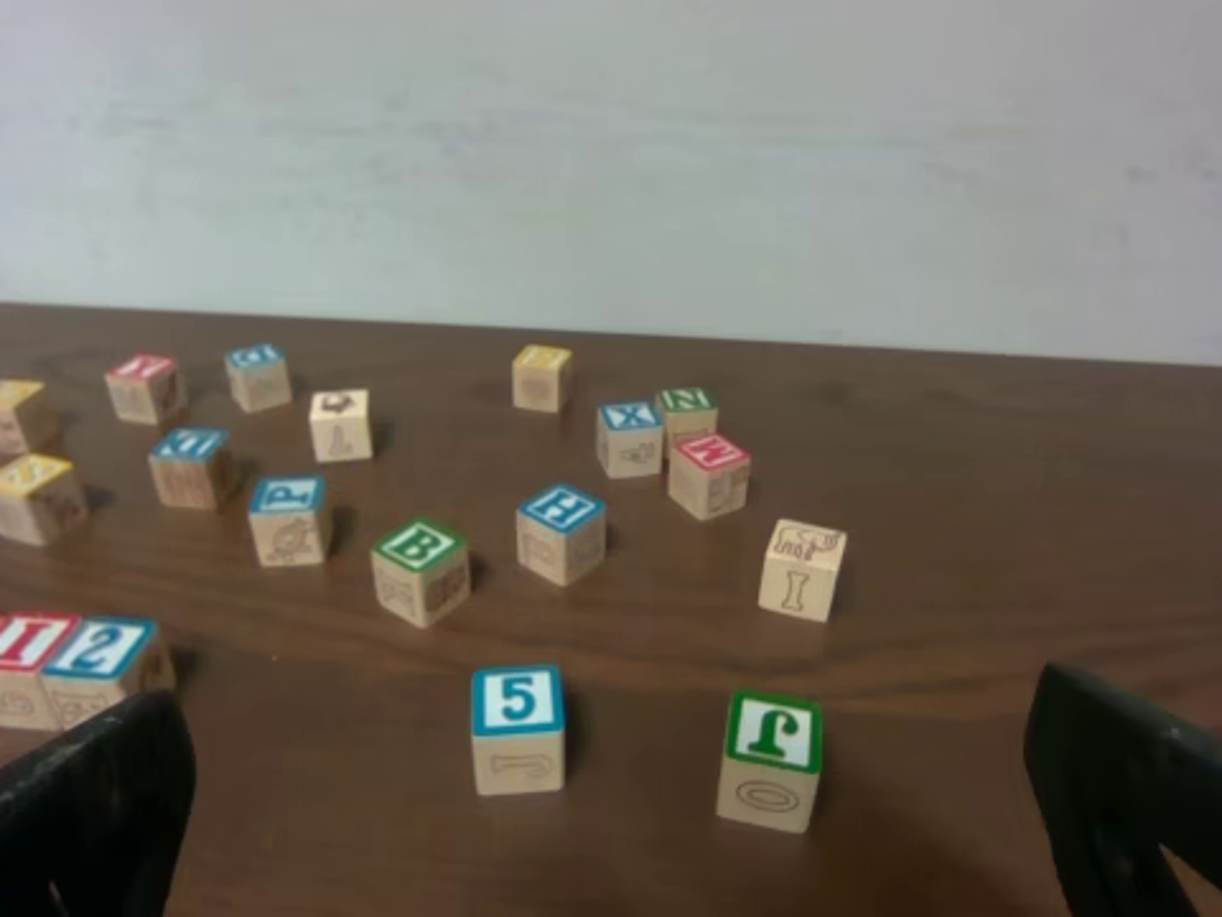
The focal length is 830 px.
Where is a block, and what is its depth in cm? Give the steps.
Pixel: (515, 696)
Edges: (518, 668), (518, 793)
Size in the image = 793 - 668 = 125 px
True size ≈ 4.1 cm
Distance = focal length * true size / size in the image = 830 * 4.1 / 125 = 27.2 cm
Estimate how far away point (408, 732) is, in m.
0.30
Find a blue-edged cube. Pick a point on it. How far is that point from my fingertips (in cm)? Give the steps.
Where the fingertips would meet: at (588, 758), depth ≈ 9.5 cm
Blue-edged cube: at (288, 520), depth ≈ 36.8 cm
Forward = object depth - fingertip depth = 36.8 - 9.5 = 27.3 cm
Right of the fingertips ≈ -13.4 cm
Down from the fingertips ≈ -0.5 cm
Straight-line distance = sqrt(forward^2 + right^2 + down^2) = sqrt(27.3^2 + (-13.4)^2 + (-0.5)^2) = 30.4 cm
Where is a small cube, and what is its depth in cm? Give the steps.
Pixel: (561, 513)
Edges: (561, 485), (561, 584)
Size in the image = 584 - 485 = 99 px
True size ≈ 4.5 cm
Distance = focal length * true size / size in the image = 830 * 4.5 / 99 = 37.7 cm
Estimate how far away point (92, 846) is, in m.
0.07
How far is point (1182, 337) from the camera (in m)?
0.58
